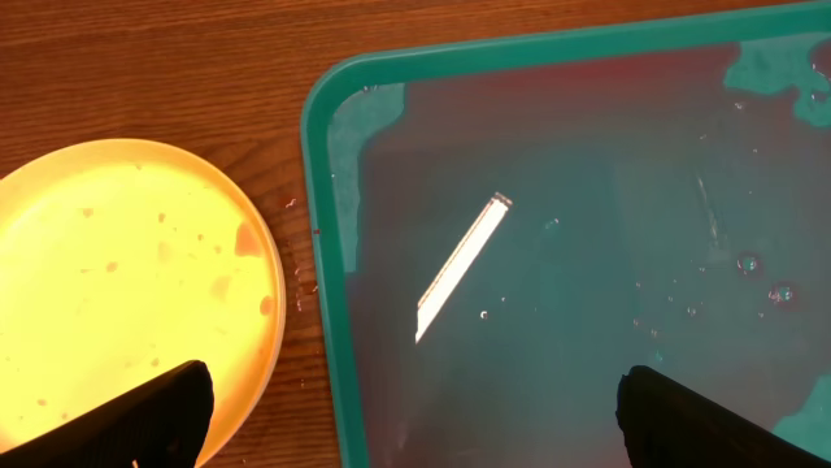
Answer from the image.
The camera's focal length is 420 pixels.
Prompt: How far away along the pointing direction is the plate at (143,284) from the gripper fingertips? Give it in centimetres. No need to be exact.
Response: Approximately 13 centimetres

Prompt: For the plate, what's the left/right correction for the gripper? Give it in centimetres. No need to be exact.
Response: Left by 15 centimetres

